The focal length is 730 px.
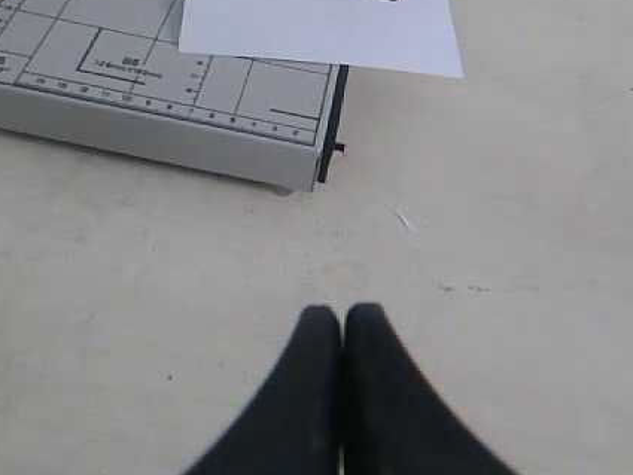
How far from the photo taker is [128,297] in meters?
0.33

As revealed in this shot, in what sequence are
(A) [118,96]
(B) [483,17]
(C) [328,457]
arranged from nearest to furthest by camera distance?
1. (C) [328,457]
2. (A) [118,96]
3. (B) [483,17]

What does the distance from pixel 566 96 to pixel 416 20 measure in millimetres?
110

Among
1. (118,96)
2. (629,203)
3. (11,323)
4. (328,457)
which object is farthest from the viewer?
(629,203)

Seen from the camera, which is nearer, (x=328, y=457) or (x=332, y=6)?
(x=328, y=457)

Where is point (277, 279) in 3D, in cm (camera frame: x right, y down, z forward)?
(-1.8, 1.9, 34.2)

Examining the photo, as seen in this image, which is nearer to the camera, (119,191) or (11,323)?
(11,323)

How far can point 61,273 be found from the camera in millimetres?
332

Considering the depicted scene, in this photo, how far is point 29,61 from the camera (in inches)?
13.82

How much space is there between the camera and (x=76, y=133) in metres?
0.36

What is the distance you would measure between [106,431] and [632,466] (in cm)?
21.2

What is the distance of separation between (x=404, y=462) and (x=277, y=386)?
0.070 ft

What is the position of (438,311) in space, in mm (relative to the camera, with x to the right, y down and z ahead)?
(56, 34, 342)

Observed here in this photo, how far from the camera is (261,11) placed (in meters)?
0.39

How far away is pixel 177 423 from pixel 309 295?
0.258 ft

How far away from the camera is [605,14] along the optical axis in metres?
0.49

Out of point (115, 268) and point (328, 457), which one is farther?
point (115, 268)

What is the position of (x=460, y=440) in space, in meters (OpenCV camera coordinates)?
(0.015, 0.021, 0.081)

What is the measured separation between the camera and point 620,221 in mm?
387

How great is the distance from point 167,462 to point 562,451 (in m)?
0.16

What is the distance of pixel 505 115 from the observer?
0.42 metres

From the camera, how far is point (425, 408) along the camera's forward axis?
3.42 inches

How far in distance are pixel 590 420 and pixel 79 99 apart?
0.883 feet
